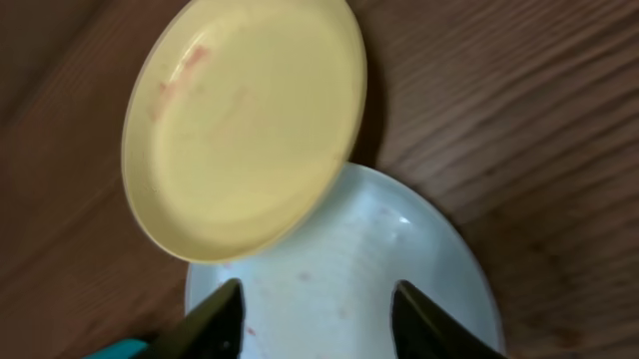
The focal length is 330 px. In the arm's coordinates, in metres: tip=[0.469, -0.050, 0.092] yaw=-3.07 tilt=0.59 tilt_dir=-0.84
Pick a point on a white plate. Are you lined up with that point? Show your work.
White plate: at (375, 238)
Where the gripper would land: (379, 245)
Offset right in the picture ≈ -0.002 m
Offset up in the picture ≈ 0.003 m
Picture right, in the arm's axes = (cos(yaw), sin(yaw)) = (cos(-3.07), sin(-3.07)) = (-0.997, -0.072)
Picture up, in the arm's axes = (-sin(yaw), cos(yaw)) = (0.072, -0.997)
Move = offset right × picture right + offset up × picture up = -0.002 × (-0.997, -0.072) + 0.003 × (0.072, -0.997) = (0.002, -0.003) m
Target = tip + move = (0.469, -0.050) + (0.002, -0.003) = (0.471, -0.053) m
Distance to move = √(0.002² + (-0.003)²) = 0.004 m
Lined up (within 0.02 m)? 0.004 < 0.02, so yes
